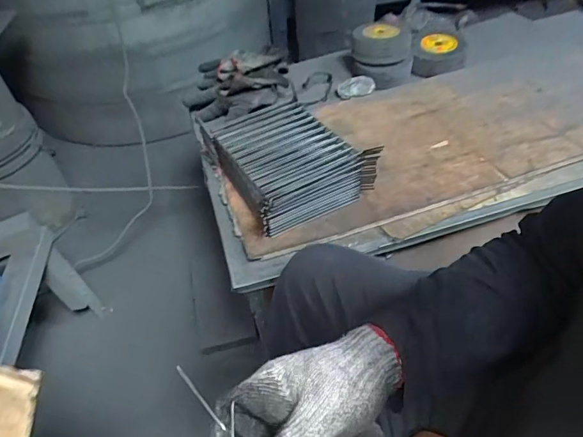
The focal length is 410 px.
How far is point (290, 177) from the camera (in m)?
0.73
